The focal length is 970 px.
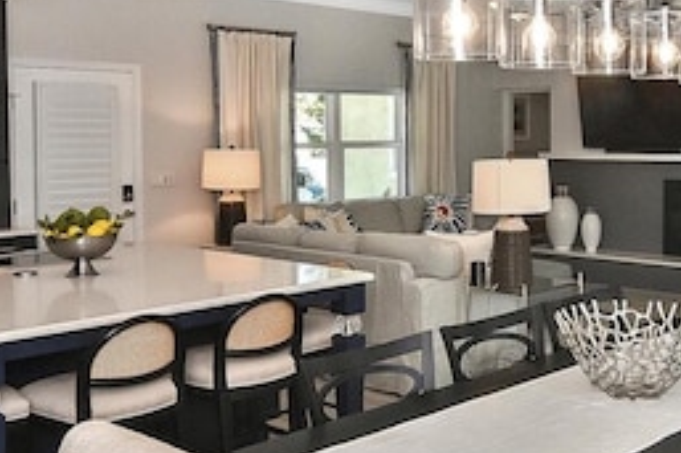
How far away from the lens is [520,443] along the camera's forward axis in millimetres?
2291

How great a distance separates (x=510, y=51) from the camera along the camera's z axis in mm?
2751

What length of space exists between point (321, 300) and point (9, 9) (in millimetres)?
4026

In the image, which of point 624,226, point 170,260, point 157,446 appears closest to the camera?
point 157,446

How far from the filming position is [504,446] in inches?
89.7

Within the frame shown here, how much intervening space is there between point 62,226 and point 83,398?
4.20 feet

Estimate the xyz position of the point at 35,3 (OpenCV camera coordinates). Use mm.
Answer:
(-2101, -1584, 7260)

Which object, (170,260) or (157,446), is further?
(170,260)

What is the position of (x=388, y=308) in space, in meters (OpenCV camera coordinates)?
(0.29, 0.47, 5.66)

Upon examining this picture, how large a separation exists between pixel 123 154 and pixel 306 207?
143 cm

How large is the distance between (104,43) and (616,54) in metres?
5.34

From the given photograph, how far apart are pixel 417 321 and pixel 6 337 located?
2629 millimetres

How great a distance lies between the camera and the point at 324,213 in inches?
309

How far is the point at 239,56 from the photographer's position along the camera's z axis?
8177 millimetres

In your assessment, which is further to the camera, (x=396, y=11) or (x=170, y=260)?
(x=396, y=11)

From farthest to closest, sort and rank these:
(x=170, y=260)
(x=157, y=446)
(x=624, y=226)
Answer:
(x=624, y=226) > (x=170, y=260) > (x=157, y=446)

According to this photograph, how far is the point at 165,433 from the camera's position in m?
4.29

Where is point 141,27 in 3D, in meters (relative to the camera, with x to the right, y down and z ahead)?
(-1.49, -1.54, 7.78)

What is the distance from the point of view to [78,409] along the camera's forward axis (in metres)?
3.48

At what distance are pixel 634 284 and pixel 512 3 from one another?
6.39 meters

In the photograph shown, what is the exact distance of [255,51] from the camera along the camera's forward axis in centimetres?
826

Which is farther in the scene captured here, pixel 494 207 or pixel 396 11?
pixel 396 11

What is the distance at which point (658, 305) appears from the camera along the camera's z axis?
9.29 feet
